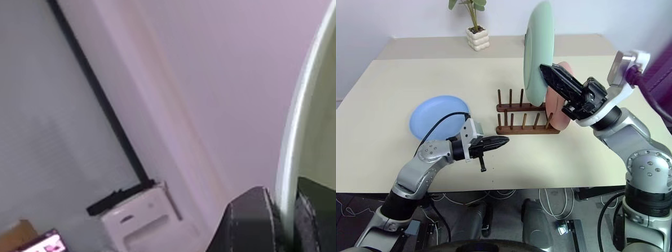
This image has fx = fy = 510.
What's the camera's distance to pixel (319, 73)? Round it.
The depth is 0.09 m.

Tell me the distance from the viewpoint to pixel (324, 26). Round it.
I'd say 0.09 m.

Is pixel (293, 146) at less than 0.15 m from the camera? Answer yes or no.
yes

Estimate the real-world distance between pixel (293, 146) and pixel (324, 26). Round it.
The distance is about 0.02 m.

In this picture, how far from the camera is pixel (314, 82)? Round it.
The depth is 0.09 m.

